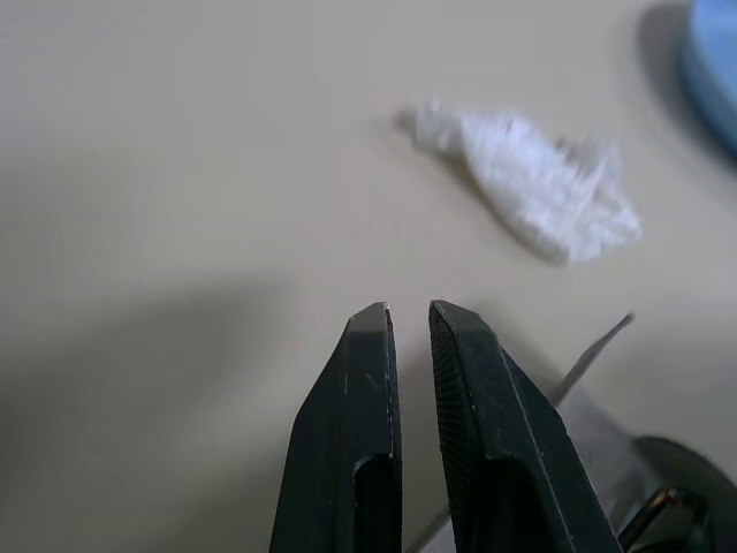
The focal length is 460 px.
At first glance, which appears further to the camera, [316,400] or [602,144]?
[602,144]

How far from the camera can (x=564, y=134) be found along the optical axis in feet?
0.752

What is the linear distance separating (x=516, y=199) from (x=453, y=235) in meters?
0.034

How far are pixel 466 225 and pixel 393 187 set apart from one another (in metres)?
0.035

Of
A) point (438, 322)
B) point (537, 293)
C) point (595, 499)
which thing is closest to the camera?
point (595, 499)

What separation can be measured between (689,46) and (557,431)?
0.973ft

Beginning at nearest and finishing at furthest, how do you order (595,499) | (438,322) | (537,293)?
(595,499), (438,322), (537,293)

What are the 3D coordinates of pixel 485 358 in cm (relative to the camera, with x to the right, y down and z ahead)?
(1.8, 1.3, 7.2)

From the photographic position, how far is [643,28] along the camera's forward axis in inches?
11.39

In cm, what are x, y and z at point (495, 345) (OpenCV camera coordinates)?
(2.1, 1.1, 7.5)

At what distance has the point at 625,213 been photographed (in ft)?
0.702

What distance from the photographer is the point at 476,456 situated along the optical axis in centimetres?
5.9

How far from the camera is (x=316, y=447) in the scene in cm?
6.3

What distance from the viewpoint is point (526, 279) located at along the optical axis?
0.187 m

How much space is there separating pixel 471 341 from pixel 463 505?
0.081ft

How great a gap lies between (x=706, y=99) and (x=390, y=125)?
7.61 inches

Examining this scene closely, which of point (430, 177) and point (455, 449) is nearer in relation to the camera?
point (455, 449)

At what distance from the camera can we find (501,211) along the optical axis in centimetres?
19.7

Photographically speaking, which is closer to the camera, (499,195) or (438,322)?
(438,322)

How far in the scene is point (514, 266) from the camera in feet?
0.618

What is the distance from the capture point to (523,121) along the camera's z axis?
0.691 feet

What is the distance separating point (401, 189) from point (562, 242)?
0.242 ft

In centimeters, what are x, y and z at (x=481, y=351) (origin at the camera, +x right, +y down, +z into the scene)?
(1.8, 1.2, 7.3)
